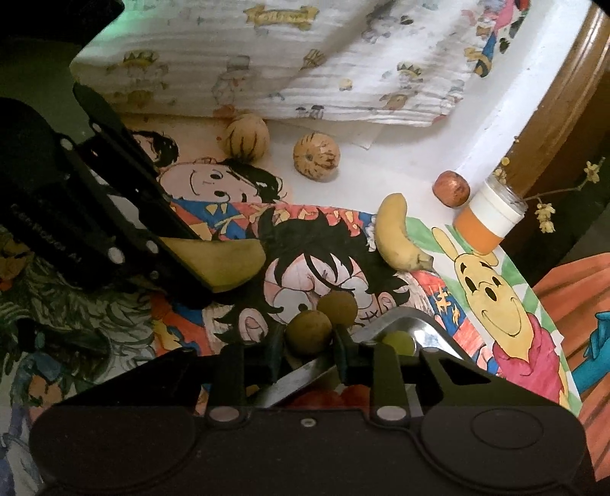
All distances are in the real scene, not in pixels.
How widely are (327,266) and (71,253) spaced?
0.608 ft

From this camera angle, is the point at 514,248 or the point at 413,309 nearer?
the point at 413,309

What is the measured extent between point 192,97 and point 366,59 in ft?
0.668

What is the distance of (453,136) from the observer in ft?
1.387

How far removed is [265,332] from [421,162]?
42.1 cm

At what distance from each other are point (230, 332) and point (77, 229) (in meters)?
0.108

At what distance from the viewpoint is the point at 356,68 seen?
0.278m

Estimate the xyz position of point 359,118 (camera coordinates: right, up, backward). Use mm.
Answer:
(65, 182, -325)

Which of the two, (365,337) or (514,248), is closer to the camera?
(365,337)

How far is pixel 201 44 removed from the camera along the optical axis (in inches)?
7.89

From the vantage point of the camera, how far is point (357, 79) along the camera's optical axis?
288 mm

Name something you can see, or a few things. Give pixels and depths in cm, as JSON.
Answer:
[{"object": "metal tray", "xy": [408, 318], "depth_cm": 21.2}, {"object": "small round brown fruit", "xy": [309, 331], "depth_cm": 14.6}]

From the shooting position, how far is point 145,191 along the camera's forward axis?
14.1cm

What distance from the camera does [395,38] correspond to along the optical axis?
0.252 meters

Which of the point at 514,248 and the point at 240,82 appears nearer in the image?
the point at 240,82

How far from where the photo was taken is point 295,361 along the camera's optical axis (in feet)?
0.528

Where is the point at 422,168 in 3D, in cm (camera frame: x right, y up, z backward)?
(20.4, 16.8, -46.3)

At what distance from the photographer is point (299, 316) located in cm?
15.2
